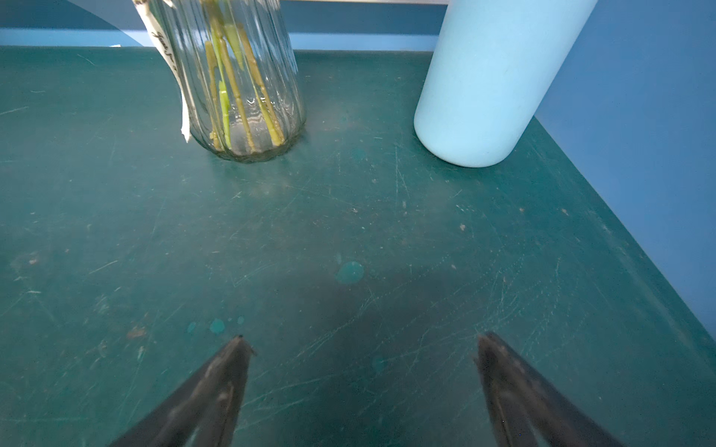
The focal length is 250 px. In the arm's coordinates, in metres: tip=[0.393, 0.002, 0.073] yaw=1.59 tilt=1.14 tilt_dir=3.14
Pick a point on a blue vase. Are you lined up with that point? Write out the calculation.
Blue vase: pixel (485, 84)
Spot straight below the gripper: (359, 381)
Error right in the picture: about 0.089 m
Error up in the picture: about 0.172 m
Picture right, in the arm's axes = (cos(yaw), sin(yaw)) = (cos(1.59), sin(1.59)) = (-0.019, 1.000)
Picture up, in the arm's axes = (-sin(yaw), cos(yaw)) = (-1.000, -0.019)
Move = error right * picture right + error up * picture up = 0.089 * (-0.019, 1.000) + 0.172 * (-1.000, -0.019) = (-0.174, 0.086) m
Target = tip + move = (0.393, 0.002) + (-0.174, 0.086) = (0.219, 0.088) m
Length of the move = sqrt((-0.174)^2 + 0.086^2) = 0.194 m
Lined up (within 0.02 m)? 0.194 >= 0.02, so no
